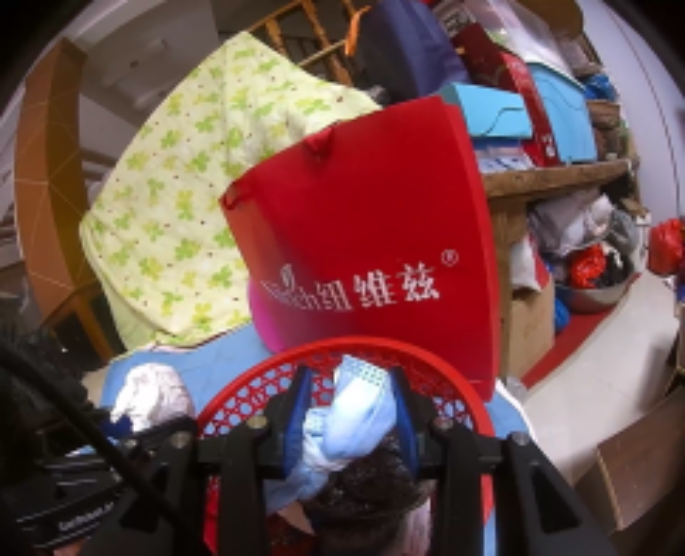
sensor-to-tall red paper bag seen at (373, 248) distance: 9.0 inches
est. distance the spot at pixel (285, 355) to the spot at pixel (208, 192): 39.5 inches
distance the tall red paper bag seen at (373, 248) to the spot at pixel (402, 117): 4.6 inches
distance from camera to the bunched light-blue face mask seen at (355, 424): 3.6 inches
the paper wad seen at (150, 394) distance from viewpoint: 4.5 inches
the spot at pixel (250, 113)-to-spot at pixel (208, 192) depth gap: 10.3 inches
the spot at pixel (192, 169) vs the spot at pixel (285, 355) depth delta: 25.0 inches
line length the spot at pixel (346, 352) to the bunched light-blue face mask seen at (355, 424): 6.4 inches
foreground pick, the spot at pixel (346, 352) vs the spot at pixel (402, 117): The spot at pixel (402, 117)
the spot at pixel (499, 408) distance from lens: 10.7 inches
